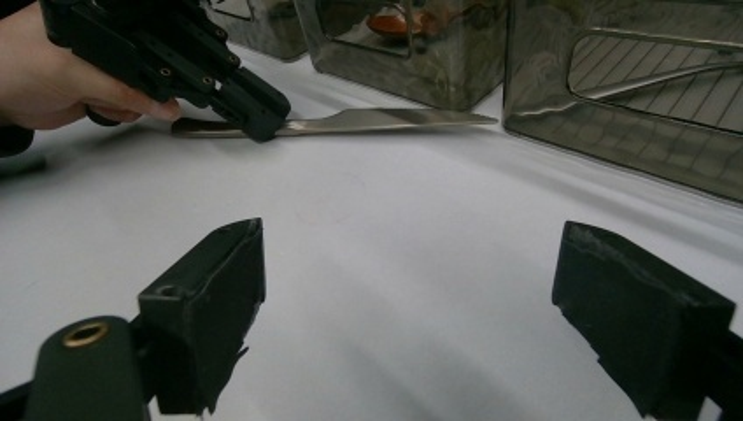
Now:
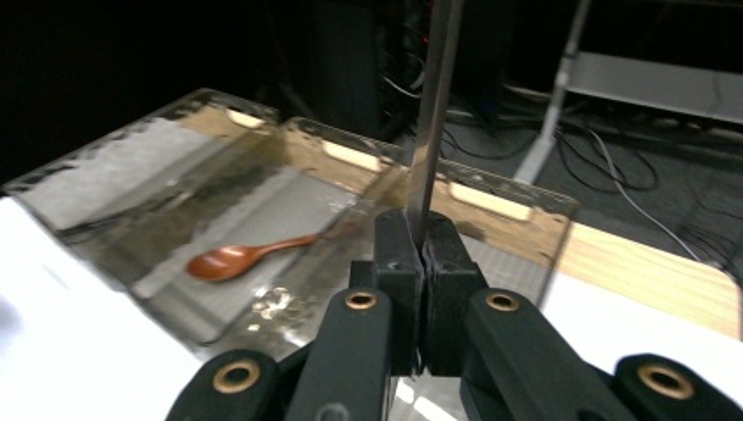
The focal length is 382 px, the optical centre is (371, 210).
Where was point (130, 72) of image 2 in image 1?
out of view
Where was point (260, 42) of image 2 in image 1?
out of view
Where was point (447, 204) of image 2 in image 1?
out of view
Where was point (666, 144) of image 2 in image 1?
out of view
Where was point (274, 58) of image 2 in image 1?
out of view
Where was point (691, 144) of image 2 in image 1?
out of view
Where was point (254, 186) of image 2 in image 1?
out of view
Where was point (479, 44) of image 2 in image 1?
out of view
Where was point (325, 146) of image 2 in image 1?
out of view
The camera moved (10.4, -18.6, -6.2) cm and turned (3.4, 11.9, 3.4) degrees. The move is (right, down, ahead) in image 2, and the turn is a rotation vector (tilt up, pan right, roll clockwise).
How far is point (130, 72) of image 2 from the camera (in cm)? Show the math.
In image 1: out of view, so can't triangulate
Estimated depth ≈ 102.2 cm
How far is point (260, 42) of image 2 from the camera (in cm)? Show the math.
In image 1: out of view, so can't triangulate
Estimated depth ≈ 147.0 cm
